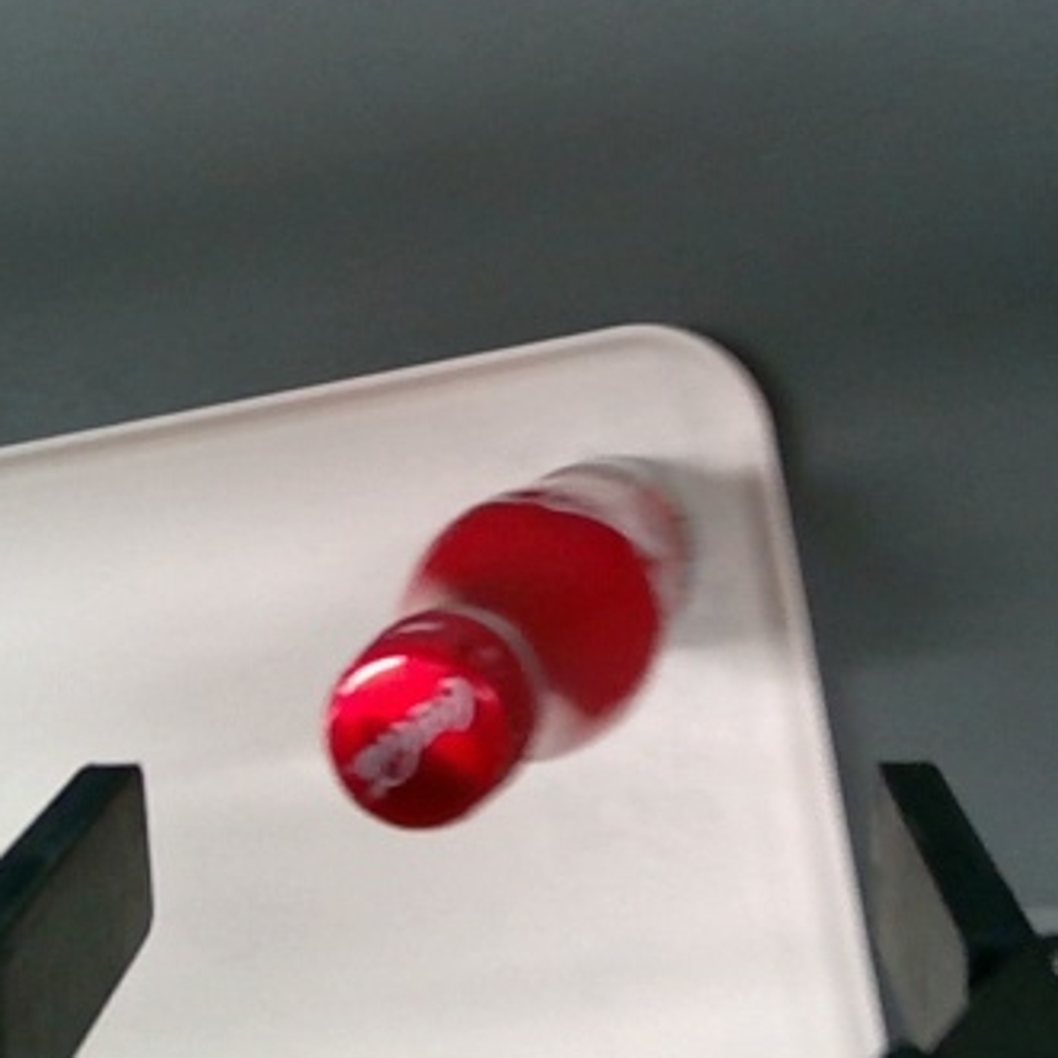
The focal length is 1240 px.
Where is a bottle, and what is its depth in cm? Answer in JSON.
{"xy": [541, 602], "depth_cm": 23.5}
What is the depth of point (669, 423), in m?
0.347
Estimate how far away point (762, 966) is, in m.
0.341
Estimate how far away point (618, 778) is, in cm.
34.8
